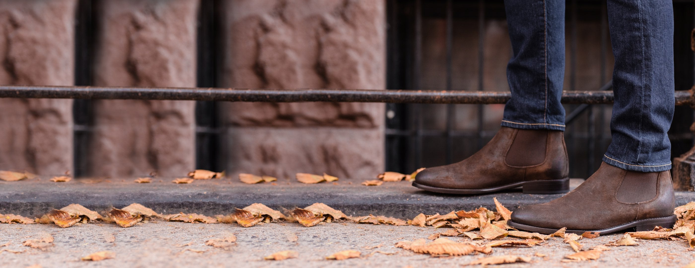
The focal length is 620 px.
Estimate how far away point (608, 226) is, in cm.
104.2
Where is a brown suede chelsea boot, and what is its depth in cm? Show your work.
Pixel: (605, 204)
Edge pixels: (507, 222), (673, 193)
Size in the image = √((673 − 507)² + (222 − 193)²) = 169 px
Physical size ≈ 28.6 cm
Distance = focal length × physical size / size in the image = 620 × 28.6 / 169 = 104.9 cm
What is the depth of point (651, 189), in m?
1.054
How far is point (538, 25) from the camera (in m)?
1.163
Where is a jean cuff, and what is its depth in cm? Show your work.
Pixel: (635, 166)
Edge pixels: (603, 160), (670, 169)
Size in the image = √((670 − 603)² + (169 − 160)²) = 68 px
Physical size ≈ 11.4 cm
Distance = focal length × physical size / size in the image = 620 × 11.4 / 68 = 103.9 cm
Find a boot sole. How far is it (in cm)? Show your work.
Pixel: (613, 229)
Edge pixels: (506, 223), (675, 222)
Size in the image = √((675 − 506)² + (223 − 222)²) = 169 px
Physical size ≈ 28.9 cm
Distance = focal length × physical size / size in the image = 620 × 28.9 / 169 = 106.0 cm
